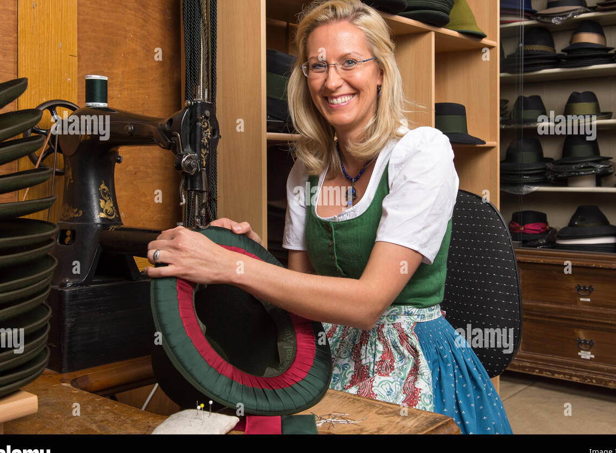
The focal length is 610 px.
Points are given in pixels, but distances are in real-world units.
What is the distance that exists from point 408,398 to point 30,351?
82cm

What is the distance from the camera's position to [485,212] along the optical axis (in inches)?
62.4

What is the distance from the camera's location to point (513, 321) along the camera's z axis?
148 centimetres

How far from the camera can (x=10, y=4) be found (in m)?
1.37

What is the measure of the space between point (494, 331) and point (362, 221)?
44 centimetres

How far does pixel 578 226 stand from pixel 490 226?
2.02 metres

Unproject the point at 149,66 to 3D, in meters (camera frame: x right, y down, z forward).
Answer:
(-0.44, -0.45, 1.73)

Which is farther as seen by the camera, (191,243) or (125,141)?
(125,141)

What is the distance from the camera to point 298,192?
1.61 meters

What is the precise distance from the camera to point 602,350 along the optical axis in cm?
310

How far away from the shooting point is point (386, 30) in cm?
151

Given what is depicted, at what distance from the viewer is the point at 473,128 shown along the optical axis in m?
2.95

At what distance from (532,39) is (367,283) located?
2.79 m

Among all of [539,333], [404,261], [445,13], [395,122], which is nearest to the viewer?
[404,261]

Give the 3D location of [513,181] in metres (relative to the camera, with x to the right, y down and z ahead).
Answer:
(1.15, -0.25, 3.42)

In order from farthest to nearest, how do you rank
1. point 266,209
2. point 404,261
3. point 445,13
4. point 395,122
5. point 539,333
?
point 539,333
point 445,13
point 266,209
point 395,122
point 404,261

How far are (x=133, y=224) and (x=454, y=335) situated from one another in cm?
91

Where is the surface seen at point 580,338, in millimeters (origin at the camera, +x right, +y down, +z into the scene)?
(1417, 583, 3168)

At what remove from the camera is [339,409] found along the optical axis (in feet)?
3.08

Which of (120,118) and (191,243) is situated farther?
(120,118)

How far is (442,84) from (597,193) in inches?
48.9

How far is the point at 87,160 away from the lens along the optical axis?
1.31 m

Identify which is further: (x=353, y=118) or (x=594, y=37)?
(x=594, y=37)
